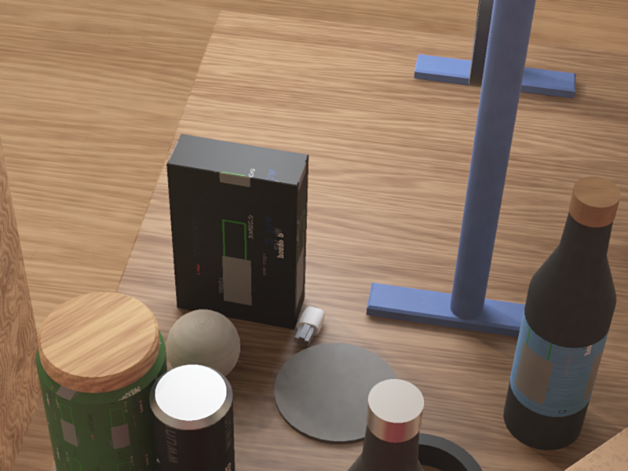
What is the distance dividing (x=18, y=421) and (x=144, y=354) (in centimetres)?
101.7

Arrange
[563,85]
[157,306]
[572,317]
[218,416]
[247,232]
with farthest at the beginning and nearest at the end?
[563,85] > [157,306] > [247,232] > [572,317] > [218,416]

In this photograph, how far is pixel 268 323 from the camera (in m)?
1.03

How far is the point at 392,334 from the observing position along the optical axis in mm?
1024

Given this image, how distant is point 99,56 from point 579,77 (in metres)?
1.38

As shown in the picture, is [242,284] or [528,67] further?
[528,67]

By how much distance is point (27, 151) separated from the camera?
2.25m

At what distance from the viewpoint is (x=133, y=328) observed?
0.82 metres

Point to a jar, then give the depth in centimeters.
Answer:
(100, 381), 79.3 centimeters

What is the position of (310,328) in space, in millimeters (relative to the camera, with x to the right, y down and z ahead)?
(-3, 74, 1013)

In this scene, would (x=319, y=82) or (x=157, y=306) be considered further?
(x=319, y=82)

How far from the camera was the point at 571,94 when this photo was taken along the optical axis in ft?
4.11

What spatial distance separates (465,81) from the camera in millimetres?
1265

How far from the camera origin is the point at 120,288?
1.05 m

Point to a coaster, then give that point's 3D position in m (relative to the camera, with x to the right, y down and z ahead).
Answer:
[329,391], at (0.012, 0.120, 0.974)

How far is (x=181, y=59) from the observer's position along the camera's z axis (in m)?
2.47

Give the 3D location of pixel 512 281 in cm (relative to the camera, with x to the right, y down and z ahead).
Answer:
(16.8, 3.9, 107.1)

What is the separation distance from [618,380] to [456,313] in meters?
0.14

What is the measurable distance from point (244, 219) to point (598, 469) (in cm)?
31.8
